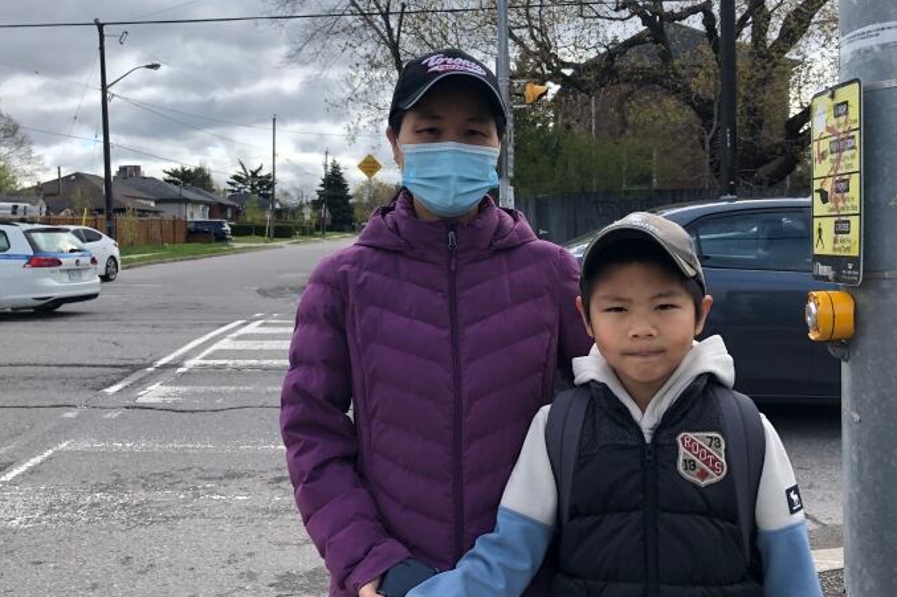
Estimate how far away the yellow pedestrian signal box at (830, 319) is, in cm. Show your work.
Edge pixels: (830, 290), (830, 342)
Actual size ~ 13.3 cm
Size in the image = 342 - 290 = 52 px
Focal length ~ 870 px
Distance = focal length * actual size / size in the image = 870 * 13.3 / 52 = 222.5 cm
